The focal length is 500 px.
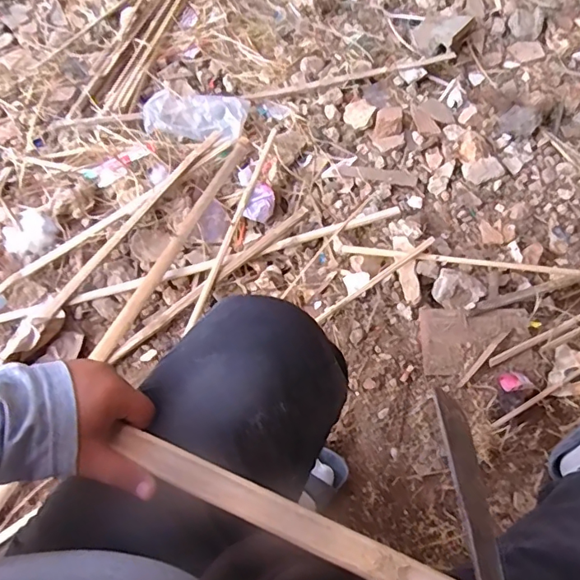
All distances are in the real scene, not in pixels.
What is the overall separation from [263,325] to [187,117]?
0.77m

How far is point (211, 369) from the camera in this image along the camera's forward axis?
0.44 m

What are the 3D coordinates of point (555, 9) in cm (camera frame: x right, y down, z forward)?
(69.7, -72.4, 133.2)

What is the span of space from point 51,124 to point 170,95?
27.4cm

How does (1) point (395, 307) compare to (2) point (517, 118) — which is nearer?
(1) point (395, 307)

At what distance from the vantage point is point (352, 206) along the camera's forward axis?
1029mm

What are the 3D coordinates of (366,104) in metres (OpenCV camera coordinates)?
(0.172, -0.401, 1.128)

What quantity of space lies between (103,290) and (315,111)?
1.978ft

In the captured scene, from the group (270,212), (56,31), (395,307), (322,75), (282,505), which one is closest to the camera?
(282,505)

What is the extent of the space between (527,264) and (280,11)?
902mm

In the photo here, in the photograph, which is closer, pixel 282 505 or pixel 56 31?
pixel 282 505

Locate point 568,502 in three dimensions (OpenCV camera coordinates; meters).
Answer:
(0.359, 0.273, 0.594)

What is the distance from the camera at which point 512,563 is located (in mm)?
470

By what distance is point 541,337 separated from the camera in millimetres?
854

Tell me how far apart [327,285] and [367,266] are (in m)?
0.09

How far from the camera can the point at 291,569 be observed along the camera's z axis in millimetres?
350

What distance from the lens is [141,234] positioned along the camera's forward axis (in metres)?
1.00

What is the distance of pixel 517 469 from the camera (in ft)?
2.56

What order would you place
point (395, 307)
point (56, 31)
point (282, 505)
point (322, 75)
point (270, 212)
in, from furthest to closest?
point (56, 31) > point (322, 75) > point (270, 212) > point (395, 307) > point (282, 505)

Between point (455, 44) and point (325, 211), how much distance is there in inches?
23.42

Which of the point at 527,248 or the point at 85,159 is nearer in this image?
the point at 527,248

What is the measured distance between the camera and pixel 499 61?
126.6 centimetres

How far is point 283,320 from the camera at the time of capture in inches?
18.79
